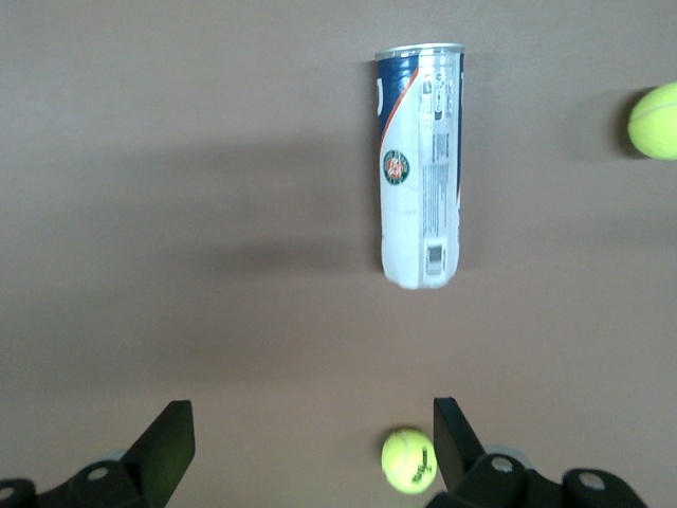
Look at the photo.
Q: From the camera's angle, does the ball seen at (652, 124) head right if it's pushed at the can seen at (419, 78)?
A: no
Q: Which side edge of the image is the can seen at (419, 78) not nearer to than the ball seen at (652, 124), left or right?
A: right
